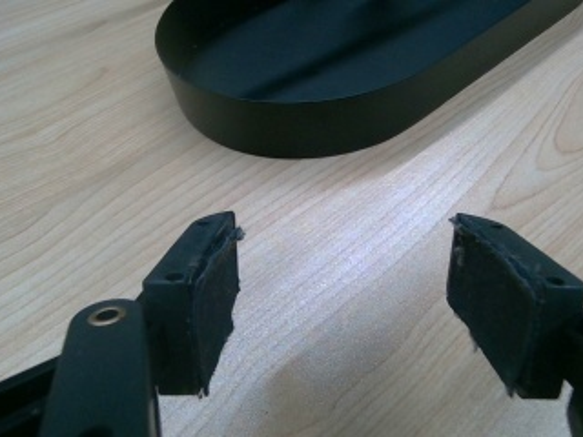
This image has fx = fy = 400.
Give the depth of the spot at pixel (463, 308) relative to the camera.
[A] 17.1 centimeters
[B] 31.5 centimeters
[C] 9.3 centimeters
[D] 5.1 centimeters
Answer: C
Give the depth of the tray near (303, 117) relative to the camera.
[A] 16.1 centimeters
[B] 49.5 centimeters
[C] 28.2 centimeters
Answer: A
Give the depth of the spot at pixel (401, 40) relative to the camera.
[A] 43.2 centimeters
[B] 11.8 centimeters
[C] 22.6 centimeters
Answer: C
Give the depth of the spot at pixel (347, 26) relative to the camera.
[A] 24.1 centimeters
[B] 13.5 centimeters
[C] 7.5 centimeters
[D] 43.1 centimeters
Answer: A
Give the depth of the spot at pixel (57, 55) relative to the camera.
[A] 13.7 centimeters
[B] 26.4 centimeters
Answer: B
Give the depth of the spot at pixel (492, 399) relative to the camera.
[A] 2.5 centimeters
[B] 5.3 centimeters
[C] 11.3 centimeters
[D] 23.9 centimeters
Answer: C
